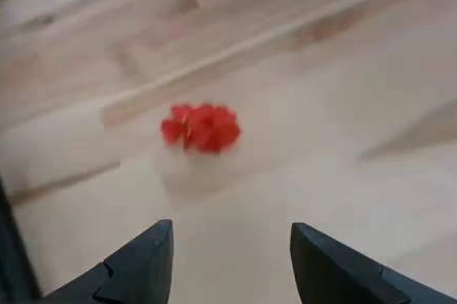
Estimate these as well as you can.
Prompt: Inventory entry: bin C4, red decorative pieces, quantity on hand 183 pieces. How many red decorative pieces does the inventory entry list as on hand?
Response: The entry lists 183 pieces on hand.

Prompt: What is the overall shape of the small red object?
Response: A lumpy, uneven cluster

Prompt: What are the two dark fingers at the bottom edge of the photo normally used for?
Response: Gripping and picking up objects

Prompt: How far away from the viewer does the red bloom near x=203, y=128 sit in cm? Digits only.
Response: 22.9

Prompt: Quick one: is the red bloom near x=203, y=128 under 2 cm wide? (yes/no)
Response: No

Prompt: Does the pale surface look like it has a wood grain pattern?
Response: Yes, the pale surface has a wood grain pattern.

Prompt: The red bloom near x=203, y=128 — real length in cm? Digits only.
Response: 5.6

